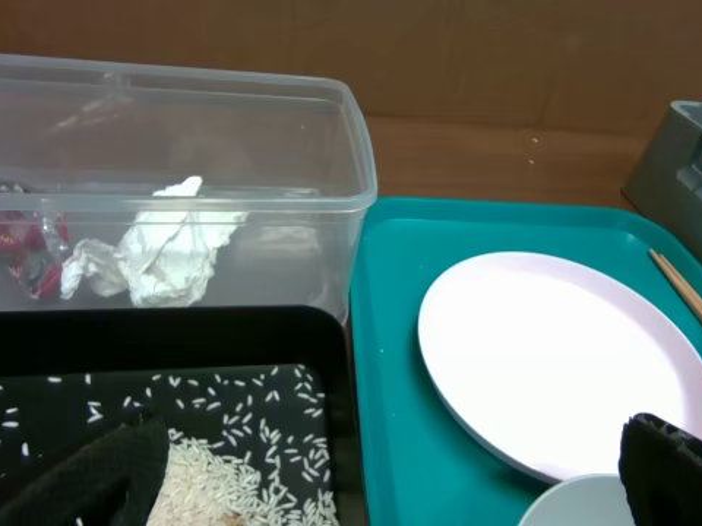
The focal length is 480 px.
How far is the spot at pixel x=576, y=244 from me, looking through this camera?
Options: 26 cm | 41 cm
41 cm

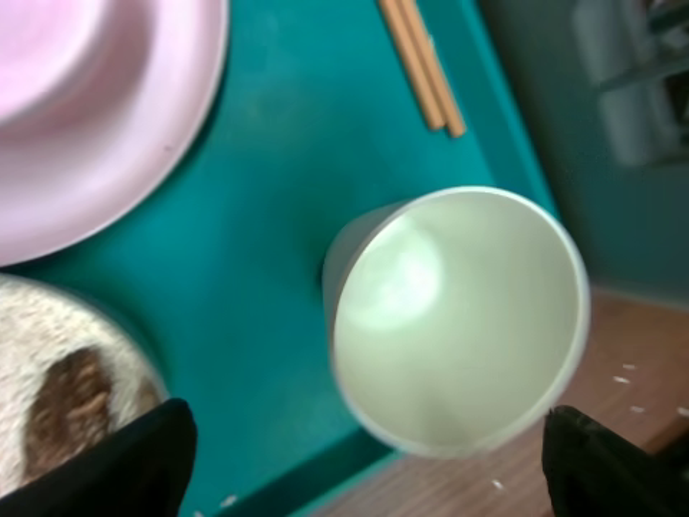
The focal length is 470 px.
How far is the spot at pixel x=594, y=276 from me, looking through this camera?
Options: 31 cm | 64 cm | 21 cm | 44 cm
21 cm

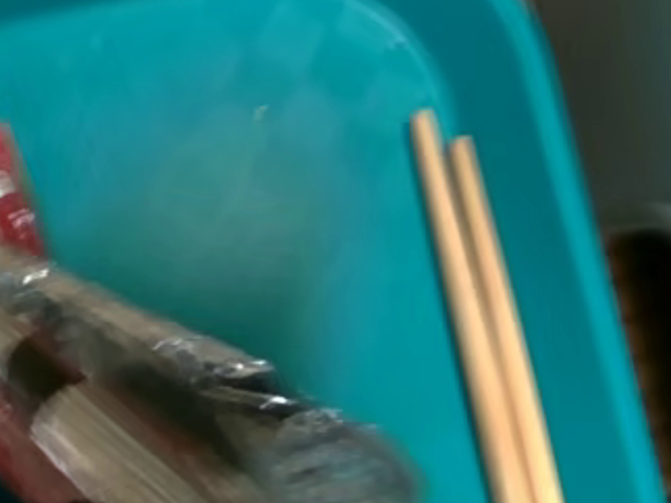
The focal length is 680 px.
How far is the spot at pixel x=505, y=327 from me, looking through this camera?
Options: 14 cm | 59 cm | 122 cm | 29 cm
14 cm

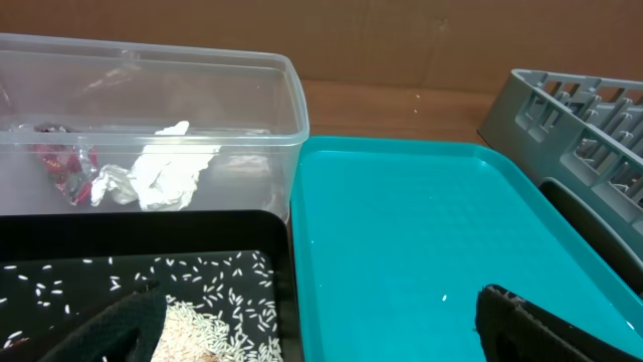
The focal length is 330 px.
How far is the spot at pixel x=228, y=226 from me, looking through this camera?
Options: 27 cm | 40 cm | 18 cm | 61 cm
27 cm

